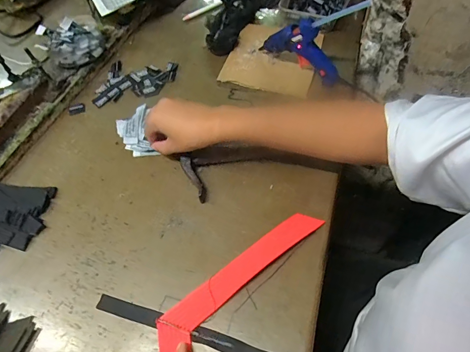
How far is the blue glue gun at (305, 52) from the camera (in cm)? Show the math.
Edges: (264, 41), (338, 80)
Actual size ~ 13.4 cm
Size in the image = sqrt((338 - 264)**2 + (80 - 41)**2) = 84 px
Focal length ~ 340 px
Depth = focal length * actual size / size in the image = 340 * 13.4 / 84 = 54.2 cm
